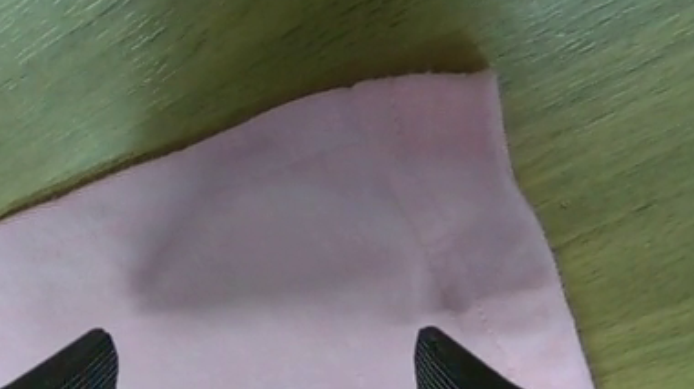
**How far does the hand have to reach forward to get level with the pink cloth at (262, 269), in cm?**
1.5 centimeters ahead.

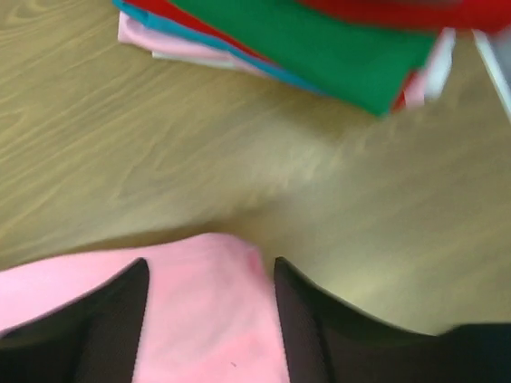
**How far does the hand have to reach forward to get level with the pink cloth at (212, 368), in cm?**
1.8 centimeters ahead.

